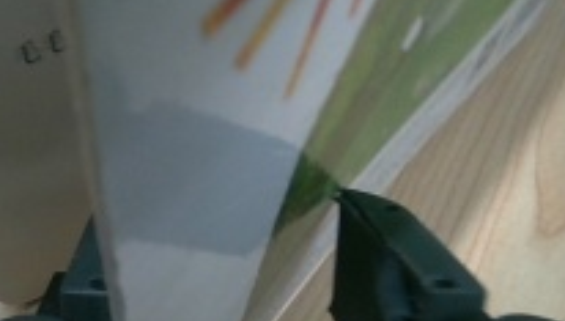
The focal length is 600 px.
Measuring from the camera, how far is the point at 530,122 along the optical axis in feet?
0.61

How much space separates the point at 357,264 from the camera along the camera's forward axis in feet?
0.30

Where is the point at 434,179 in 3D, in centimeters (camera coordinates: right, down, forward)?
(3.9, 0.5, 16.7)

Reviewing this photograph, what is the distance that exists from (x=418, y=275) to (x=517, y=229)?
97 mm

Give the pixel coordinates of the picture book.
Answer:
[207,124]

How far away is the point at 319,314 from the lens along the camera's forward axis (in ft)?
0.45

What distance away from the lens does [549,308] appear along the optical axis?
0.15 m

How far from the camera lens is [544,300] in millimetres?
152

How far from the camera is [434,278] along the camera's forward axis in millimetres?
76

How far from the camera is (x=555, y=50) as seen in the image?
0.21 metres

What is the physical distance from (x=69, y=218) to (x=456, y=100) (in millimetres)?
112

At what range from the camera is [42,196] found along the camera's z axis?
0.344 feet

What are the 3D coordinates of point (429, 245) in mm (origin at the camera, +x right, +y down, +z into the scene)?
(19, 12, 83)
